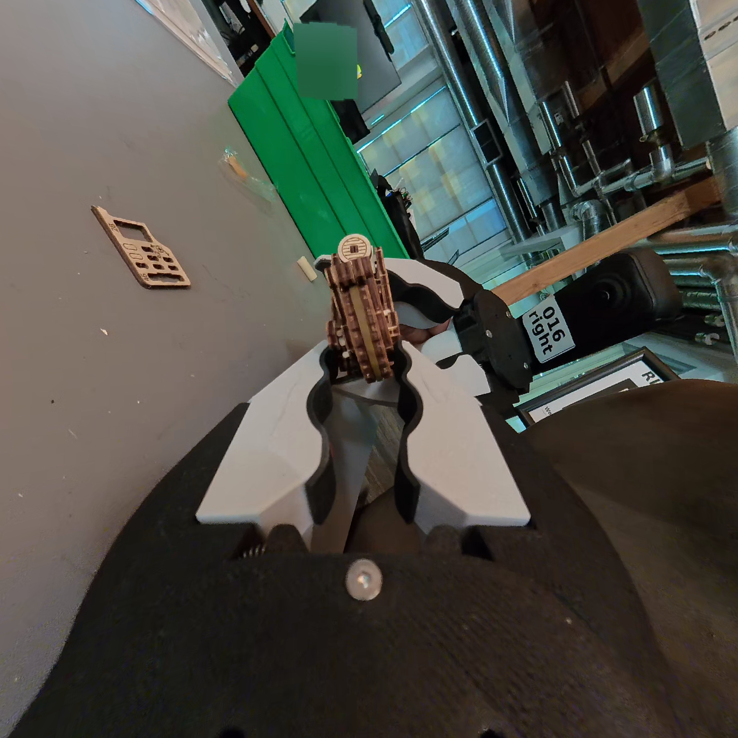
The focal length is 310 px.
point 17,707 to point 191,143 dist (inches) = 12
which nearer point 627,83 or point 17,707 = point 17,707
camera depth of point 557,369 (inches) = 152
